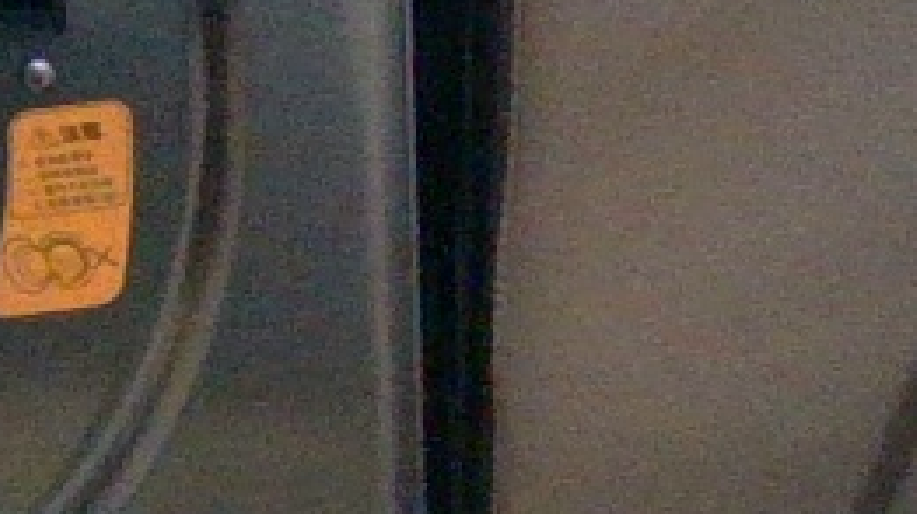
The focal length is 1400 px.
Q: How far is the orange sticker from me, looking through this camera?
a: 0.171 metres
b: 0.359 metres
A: b
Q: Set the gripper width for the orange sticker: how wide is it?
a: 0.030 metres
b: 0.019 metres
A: a
